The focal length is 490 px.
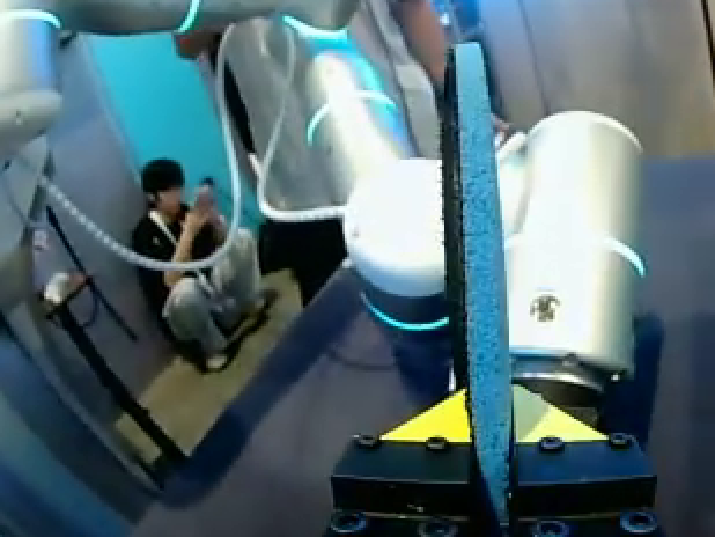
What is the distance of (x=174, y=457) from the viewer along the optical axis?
52.23 inches

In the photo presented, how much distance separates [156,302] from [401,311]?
215.8cm

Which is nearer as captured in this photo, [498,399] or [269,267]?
[498,399]

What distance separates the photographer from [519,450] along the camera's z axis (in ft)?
0.278

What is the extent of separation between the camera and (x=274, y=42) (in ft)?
1.860

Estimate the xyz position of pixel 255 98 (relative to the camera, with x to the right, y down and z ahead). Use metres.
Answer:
(-0.151, -0.227, 0.641)

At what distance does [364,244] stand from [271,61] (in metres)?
0.377

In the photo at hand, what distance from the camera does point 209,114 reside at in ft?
8.357

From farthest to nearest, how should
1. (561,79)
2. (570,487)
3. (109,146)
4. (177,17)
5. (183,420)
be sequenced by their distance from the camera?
(109,146), (183,420), (561,79), (177,17), (570,487)

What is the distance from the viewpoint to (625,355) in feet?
0.787

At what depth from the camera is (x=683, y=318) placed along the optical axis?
1.241ft

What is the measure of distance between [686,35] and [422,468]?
1786 millimetres

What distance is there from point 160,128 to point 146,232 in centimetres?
56.1

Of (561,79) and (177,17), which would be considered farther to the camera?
(561,79)

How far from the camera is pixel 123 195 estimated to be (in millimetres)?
2196

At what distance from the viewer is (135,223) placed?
2.250 metres

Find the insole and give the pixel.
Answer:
(473,246)

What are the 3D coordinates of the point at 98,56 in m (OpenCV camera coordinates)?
(-1.352, -0.942, 2.004)
